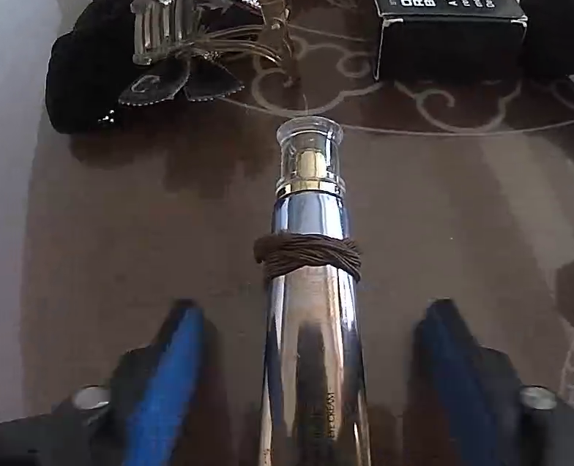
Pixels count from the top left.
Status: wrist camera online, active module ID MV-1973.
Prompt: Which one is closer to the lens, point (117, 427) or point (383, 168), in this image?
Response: point (117, 427)

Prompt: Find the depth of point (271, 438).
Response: 0.083 meters

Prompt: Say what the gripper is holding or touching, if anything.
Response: It doesn't appear to be holding or touching anything.

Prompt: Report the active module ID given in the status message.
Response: The active module ID is MV-1973.

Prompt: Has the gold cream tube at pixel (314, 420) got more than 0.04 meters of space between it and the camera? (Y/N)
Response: Y

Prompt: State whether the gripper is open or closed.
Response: The gripper is open.

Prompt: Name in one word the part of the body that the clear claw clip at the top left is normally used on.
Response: Hair

